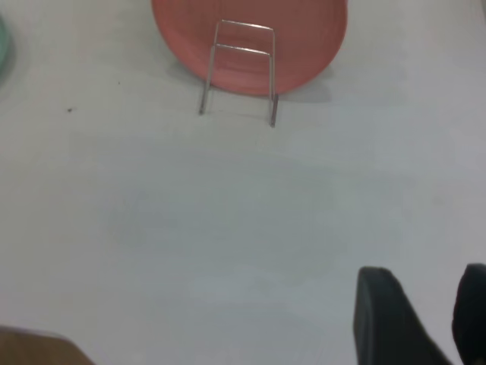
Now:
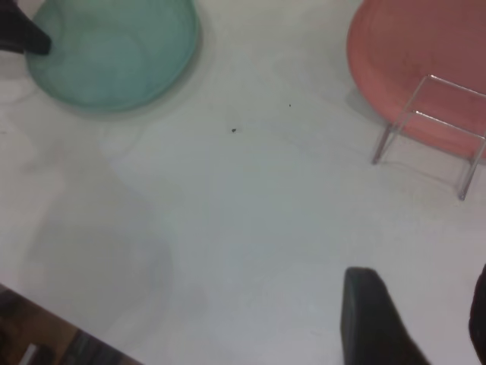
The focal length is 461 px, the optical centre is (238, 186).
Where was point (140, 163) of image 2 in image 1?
out of view
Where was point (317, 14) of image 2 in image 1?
[126, 13]
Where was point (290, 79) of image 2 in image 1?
[114, 63]
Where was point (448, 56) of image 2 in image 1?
[235, 18]
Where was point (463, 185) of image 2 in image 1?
[271, 117]
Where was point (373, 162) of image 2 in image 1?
[200, 112]
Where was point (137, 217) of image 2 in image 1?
out of view
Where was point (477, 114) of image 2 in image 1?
[267, 61]
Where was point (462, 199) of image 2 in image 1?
[273, 126]
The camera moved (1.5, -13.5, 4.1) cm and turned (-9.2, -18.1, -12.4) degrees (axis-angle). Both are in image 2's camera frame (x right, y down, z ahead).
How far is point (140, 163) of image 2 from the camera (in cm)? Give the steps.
Same point in image 1: out of view, so can't triangulate
Depth: about 50.2 cm
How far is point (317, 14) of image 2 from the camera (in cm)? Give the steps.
Same point in image 1: (126, 13)
Lens distortion: small
With the camera's turn undone = (126, 13) rotated by (9.2, 18.1, 12.4) degrees = (321, -80)
Disparity in y = -80 - 14 = -94 px
Pixels from centre = -80 - 186 = -266 px
Depth = (focal length * move down - pixels from centre * move ahead) / disparity = (461 * (-13.5) - (-266) * 4.1) / (-94) = (-6223.5 - (-1090.6)) / (-94) = -5132.9 / (-94) = 54.6 cm
